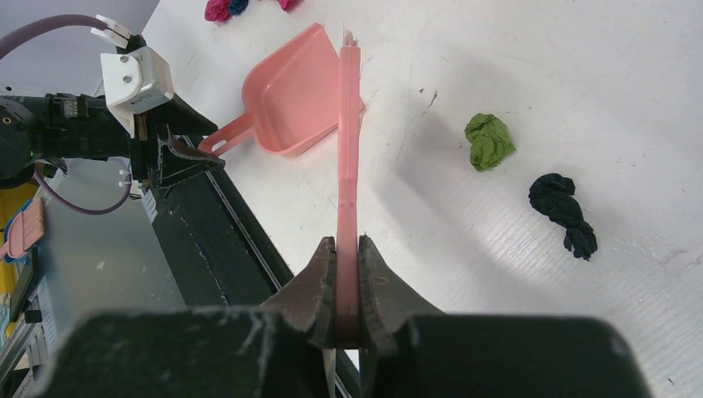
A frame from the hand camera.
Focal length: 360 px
Input: What's the range from the camera to the green wad @ (488, 141)?
Output: roughly 11 inches
Input: I'd like the real length of the green wad @ (488, 141), please.
Output: roughly 2 inches
Input: Give me the range from the camera to the black wad @ (564, 214).
Output: roughly 10 inches
